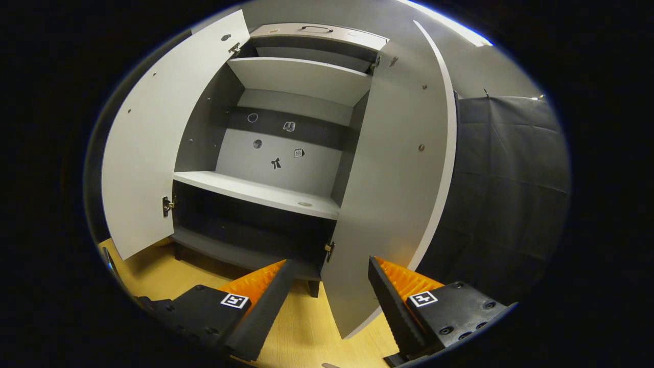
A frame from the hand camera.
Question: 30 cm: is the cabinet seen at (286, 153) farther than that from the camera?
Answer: yes

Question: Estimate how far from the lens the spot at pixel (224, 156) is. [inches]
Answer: 21.3 in

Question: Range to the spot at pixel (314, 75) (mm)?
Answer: 407 mm

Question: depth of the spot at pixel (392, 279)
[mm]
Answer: 98 mm

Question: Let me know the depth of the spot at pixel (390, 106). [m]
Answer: 0.240 m

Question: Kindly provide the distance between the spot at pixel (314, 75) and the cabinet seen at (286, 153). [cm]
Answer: 33.2 cm

